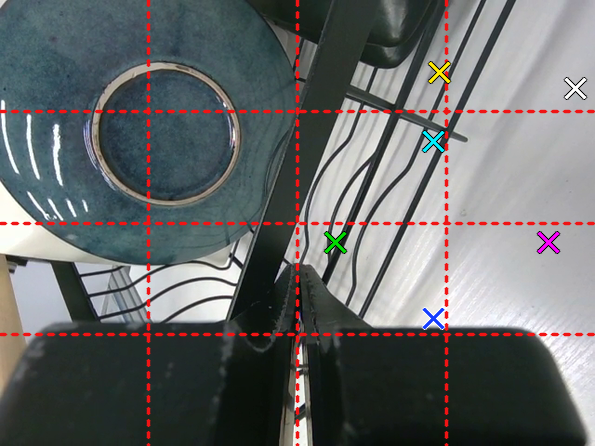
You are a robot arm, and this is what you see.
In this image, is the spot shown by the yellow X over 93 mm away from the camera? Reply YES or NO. YES.
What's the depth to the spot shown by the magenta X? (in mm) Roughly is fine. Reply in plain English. The camera depth at the spot shown by the magenta X is 189 mm.
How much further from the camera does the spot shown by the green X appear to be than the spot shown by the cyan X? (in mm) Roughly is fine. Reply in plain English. The spot shown by the green X is farther from the camera than the spot shown by the cyan X by 57 mm.
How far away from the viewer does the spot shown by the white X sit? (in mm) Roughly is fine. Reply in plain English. The distance from the camera to the spot shown by the white X is 180 mm.
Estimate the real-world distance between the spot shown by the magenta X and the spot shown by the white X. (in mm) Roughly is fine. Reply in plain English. Going straight from the spot shown by the magenta X to the spot shown by the white X covers 79 mm.
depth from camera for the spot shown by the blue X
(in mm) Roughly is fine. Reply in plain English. The estimated depth of the spot shown by the blue X from the camera is 232 mm.
